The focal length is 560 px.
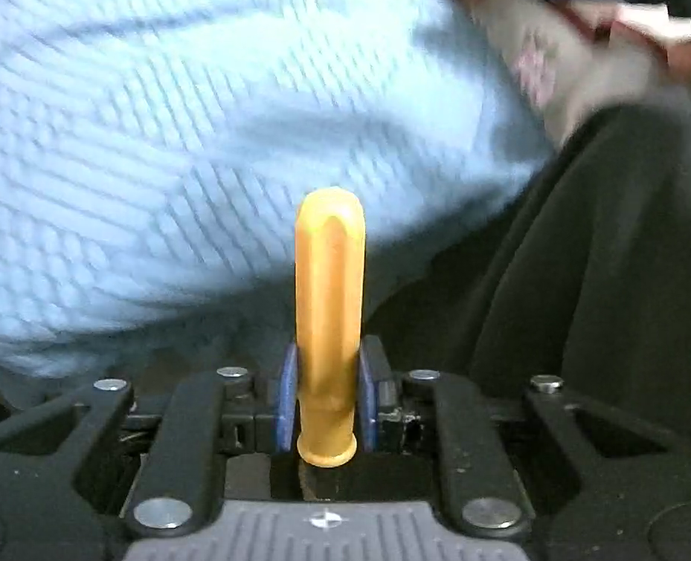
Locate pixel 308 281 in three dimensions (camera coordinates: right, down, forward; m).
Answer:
(-0.008, 0.000, 0.125)

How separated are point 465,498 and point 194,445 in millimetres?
39

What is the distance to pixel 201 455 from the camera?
76 mm

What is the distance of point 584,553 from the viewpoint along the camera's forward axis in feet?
0.176

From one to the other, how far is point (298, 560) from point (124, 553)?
0.064 ft

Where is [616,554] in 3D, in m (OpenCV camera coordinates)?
(0.030, 0.031, 0.053)

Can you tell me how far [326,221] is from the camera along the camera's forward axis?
0.392 feet

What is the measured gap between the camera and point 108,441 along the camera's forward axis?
82 mm

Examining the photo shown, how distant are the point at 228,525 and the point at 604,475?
4.9cm

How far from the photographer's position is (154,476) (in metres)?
0.070

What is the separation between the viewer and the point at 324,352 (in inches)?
5.15

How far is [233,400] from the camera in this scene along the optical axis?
104mm

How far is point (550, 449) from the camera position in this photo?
81mm

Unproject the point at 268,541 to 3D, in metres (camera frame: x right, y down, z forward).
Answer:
(-0.008, 0.030, 0.059)

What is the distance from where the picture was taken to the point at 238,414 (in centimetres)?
10.0

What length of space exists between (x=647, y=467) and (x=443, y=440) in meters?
0.031
